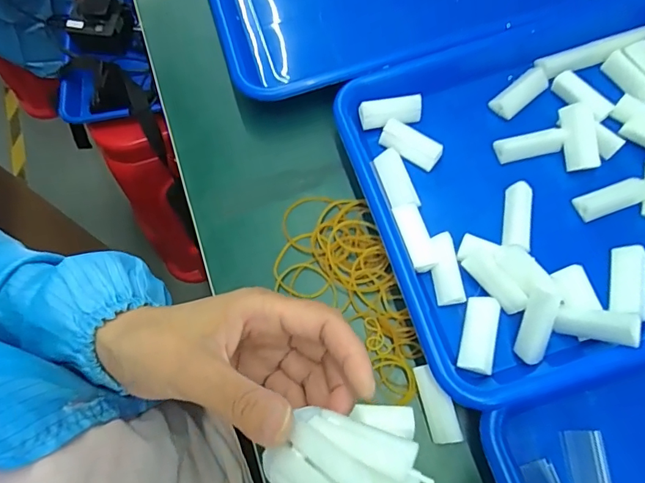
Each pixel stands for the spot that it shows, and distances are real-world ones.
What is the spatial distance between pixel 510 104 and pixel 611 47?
0.292ft

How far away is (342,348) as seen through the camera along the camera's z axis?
0.732ft

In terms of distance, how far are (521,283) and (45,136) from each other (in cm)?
138.9

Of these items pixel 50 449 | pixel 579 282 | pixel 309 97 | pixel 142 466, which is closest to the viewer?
pixel 50 449

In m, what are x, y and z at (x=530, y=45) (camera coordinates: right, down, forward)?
(0.164, -0.155, 0.367)

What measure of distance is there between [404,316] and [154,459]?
0.175 metres

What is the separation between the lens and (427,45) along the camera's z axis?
356 millimetres

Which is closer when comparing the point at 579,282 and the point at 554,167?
the point at 579,282

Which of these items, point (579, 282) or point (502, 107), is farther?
point (502, 107)

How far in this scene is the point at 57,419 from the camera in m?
0.220

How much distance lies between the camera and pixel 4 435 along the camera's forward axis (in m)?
0.195

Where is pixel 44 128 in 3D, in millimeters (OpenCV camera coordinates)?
(-770, -313, 1289)

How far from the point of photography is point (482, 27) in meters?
0.361

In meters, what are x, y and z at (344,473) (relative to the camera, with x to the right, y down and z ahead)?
(0.008, 0.088, 0.177)

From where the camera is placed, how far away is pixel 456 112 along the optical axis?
1.190ft

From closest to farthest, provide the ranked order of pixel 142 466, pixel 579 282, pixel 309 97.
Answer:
pixel 142 466, pixel 579 282, pixel 309 97

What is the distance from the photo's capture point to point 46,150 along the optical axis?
1.311 meters

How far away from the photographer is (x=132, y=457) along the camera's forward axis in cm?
25.1

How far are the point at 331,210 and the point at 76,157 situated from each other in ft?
4.074

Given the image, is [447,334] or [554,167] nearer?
[447,334]

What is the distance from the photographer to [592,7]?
1.240 feet

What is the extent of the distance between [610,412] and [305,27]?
0.369 m

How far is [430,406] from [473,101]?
0.232m
